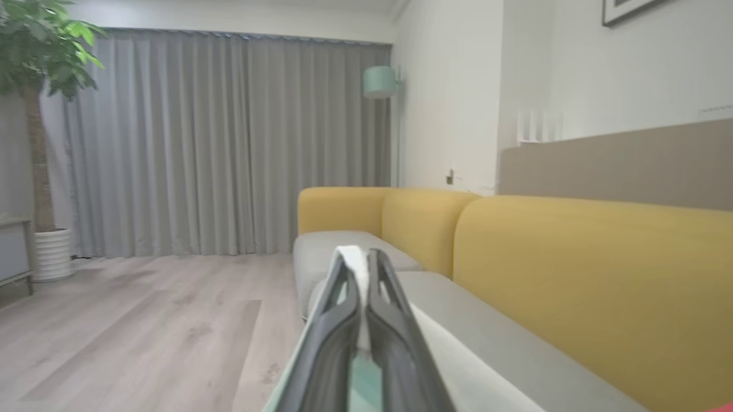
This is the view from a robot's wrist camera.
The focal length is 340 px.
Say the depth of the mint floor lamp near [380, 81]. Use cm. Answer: Roughly 292.2 centimeters.
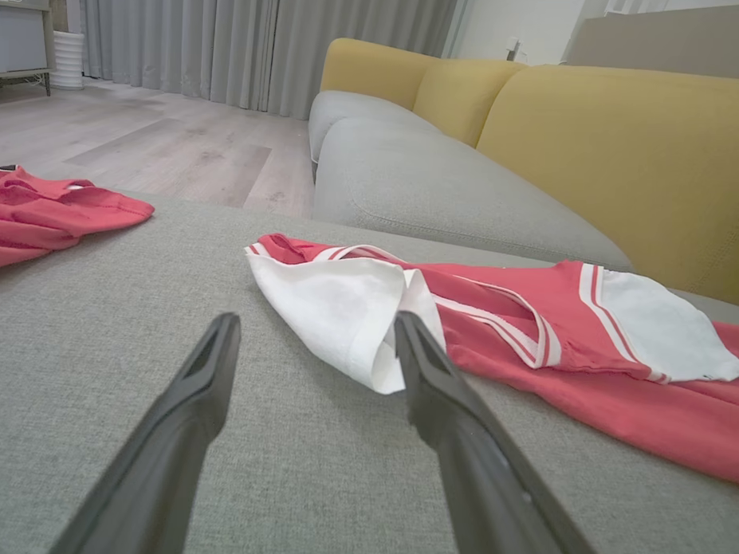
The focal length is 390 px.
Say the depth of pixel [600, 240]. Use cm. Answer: Roughly 78.0 centimeters.
